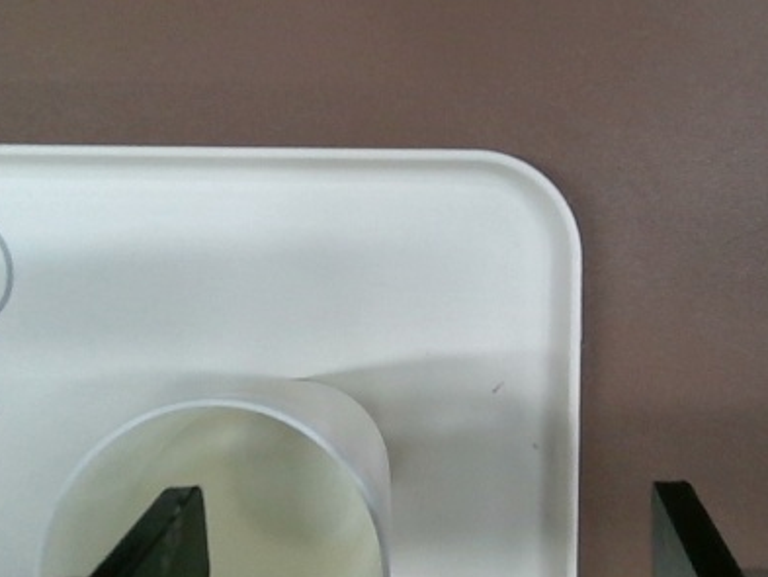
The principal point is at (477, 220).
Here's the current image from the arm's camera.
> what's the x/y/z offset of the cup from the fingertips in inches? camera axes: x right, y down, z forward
(-2.0, 0.8, 3.1)
